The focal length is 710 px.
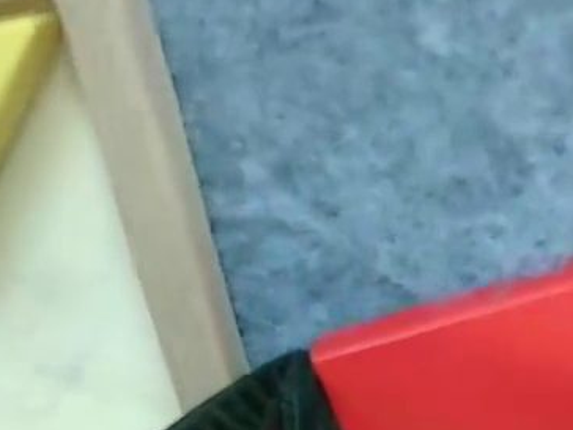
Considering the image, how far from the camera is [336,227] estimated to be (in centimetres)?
10.9

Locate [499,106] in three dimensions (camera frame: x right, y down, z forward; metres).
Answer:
(0.030, -0.015, 0.097)

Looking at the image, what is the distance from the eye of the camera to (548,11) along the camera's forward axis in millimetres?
92

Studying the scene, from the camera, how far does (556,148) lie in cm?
9.8

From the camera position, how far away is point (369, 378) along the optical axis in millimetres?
106

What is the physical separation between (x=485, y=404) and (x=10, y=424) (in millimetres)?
83

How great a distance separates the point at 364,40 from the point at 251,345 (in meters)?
0.053

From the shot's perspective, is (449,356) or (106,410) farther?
(106,410)

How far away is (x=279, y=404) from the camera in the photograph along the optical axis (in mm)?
105

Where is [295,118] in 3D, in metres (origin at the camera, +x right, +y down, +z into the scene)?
(0.001, -0.014, 0.104)

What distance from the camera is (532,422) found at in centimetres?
10.2

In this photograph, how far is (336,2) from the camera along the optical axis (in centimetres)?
9.8

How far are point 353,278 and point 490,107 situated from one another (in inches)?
1.32

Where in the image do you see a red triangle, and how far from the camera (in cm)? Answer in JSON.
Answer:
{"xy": [526, 380], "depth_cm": 10.1}

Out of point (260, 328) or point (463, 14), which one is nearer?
point (463, 14)

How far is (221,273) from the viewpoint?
0.368 ft

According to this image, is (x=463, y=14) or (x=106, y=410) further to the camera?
(x=106, y=410)

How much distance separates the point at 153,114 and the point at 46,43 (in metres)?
0.018
